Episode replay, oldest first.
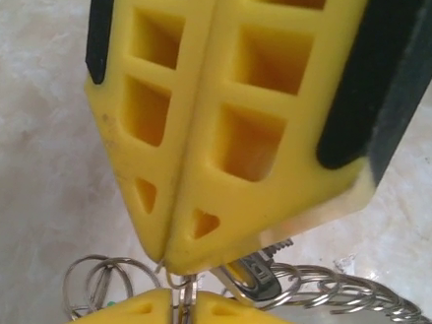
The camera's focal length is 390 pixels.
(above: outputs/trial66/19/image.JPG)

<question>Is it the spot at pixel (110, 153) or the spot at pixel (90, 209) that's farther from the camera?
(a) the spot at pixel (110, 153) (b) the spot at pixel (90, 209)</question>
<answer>(b) the spot at pixel (90, 209)</answer>
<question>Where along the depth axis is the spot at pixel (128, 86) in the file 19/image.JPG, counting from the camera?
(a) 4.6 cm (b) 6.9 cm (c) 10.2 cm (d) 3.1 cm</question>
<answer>(b) 6.9 cm</answer>
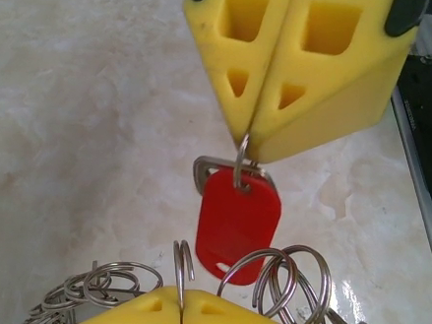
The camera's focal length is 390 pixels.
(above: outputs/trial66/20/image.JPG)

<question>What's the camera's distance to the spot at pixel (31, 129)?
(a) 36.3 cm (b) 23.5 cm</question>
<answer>(a) 36.3 cm</answer>
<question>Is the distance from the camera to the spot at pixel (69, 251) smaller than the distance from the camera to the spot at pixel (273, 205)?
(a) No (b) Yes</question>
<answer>(a) No</answer>
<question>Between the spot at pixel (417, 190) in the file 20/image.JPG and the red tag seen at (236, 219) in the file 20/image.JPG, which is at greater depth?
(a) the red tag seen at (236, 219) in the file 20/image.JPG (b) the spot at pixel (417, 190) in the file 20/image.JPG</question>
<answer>(b) the spot at pixel (417, 190) in the file 20/image.JPG</answer>
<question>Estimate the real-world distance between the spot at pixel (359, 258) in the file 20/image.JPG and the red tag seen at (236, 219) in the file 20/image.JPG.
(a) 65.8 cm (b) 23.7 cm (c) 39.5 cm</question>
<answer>(b) 23.7 cm</answer>
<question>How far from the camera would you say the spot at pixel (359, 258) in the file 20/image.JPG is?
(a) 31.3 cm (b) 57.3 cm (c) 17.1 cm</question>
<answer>(a) 31.3 cm</answer>
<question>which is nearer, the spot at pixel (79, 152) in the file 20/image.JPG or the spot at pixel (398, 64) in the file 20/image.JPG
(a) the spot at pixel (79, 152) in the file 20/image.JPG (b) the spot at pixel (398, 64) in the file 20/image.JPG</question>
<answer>(b) the spot at pixel (398, 64) in the file 20/image.JPG</answer>
